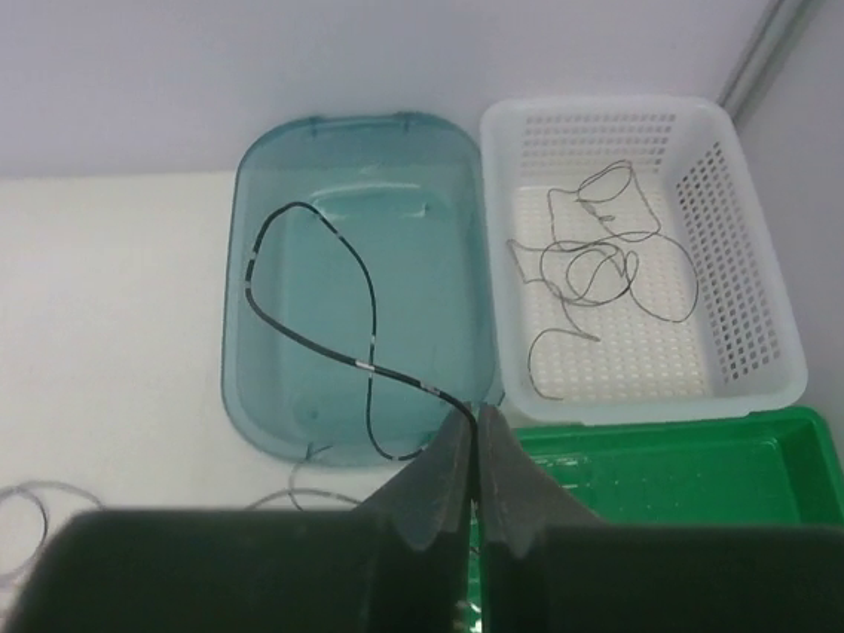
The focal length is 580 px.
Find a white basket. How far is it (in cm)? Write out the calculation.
Position in the image: (731, 360)
Edge pixels: (490, 269), (772, 246)
Span in pixels = √((772 − 490)² + (269 − 246)²) = 283 px
Physical span ≈ 26.9 cm
Depth = focal length × physical span / span in pixels = 580 × 26.9 / 283 = 55.1 cm
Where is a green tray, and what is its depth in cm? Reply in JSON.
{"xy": [761, 470], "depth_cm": 56.6}
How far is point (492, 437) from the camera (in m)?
0.115
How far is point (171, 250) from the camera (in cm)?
63.9
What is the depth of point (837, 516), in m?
0.503
